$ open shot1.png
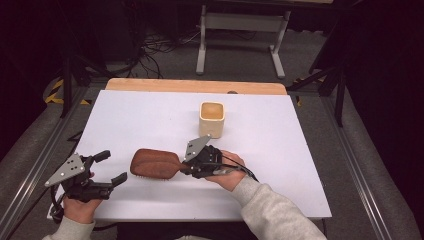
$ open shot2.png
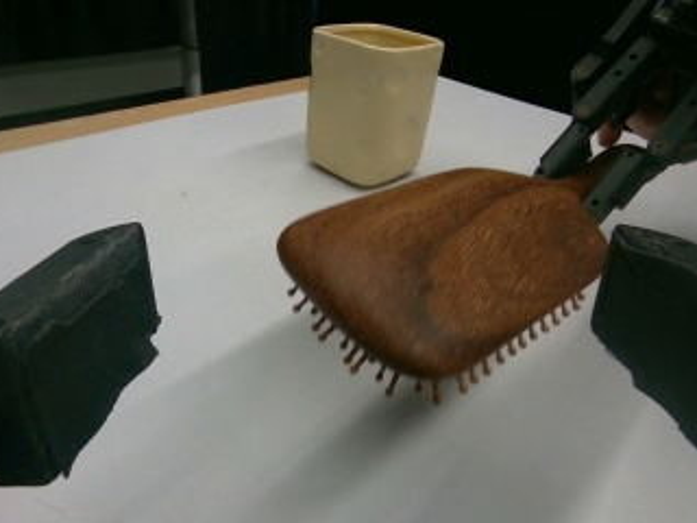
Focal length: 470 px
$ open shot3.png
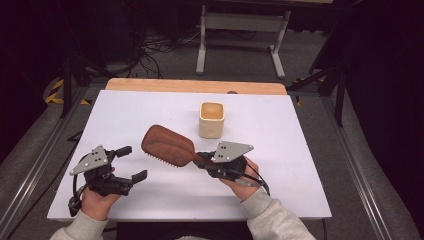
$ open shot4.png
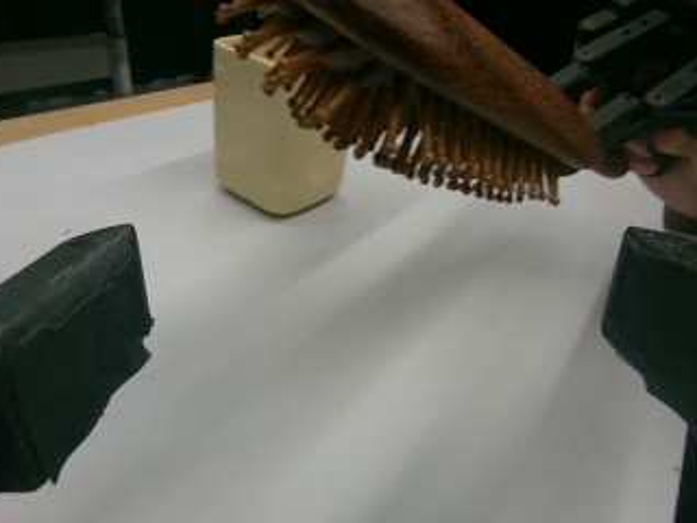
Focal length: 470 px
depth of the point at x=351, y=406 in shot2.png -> About 0.214 m.
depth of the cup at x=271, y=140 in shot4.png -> Approximately 0.312 m.
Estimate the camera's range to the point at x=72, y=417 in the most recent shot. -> Depth: 0.069 m.
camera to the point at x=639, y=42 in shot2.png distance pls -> Looks like 0.229 m.
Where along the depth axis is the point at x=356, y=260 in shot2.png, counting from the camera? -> The point at x=356, y=260 in shot2.png sits about 0.154 m away.
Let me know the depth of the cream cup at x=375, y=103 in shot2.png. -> 0.341 m from the camera.
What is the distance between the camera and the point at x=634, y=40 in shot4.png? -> About 0.218 m from the camera.
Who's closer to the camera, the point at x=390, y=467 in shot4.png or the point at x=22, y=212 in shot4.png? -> The point at x=390, y=467 in shot4.png, by the look of it.
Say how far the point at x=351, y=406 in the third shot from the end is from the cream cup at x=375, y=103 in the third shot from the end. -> 0.221 m or so.
